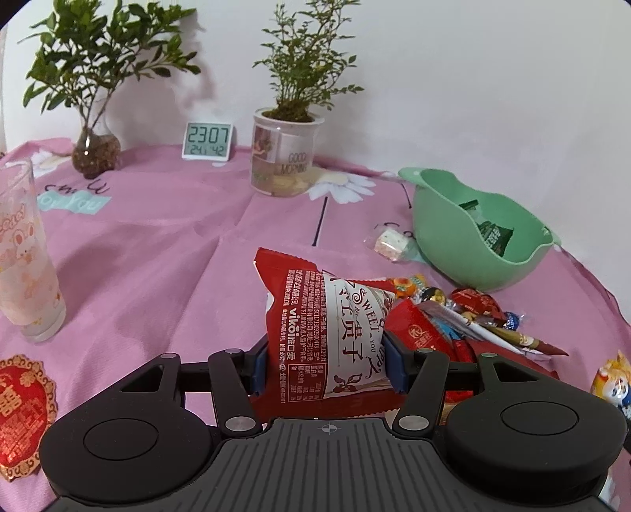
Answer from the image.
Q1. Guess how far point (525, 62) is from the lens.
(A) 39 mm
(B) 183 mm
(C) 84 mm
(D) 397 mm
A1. (D)

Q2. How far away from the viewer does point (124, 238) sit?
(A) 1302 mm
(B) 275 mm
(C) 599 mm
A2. (B)

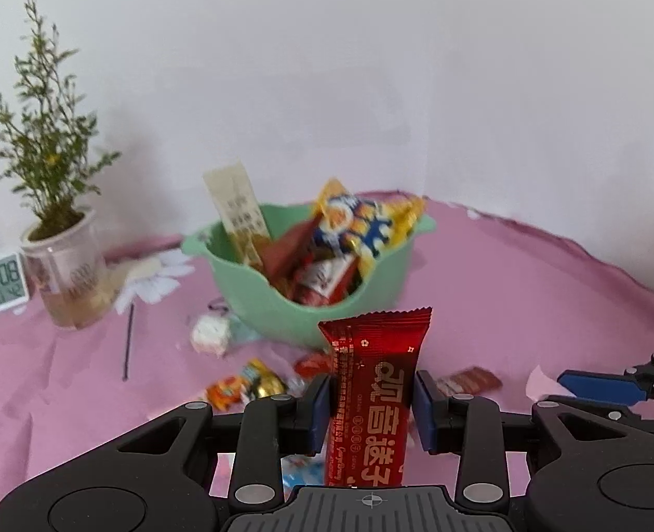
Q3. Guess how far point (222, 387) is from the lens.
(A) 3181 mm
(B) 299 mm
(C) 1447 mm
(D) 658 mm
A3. (B)

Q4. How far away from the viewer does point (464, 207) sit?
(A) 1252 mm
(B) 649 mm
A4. (B)

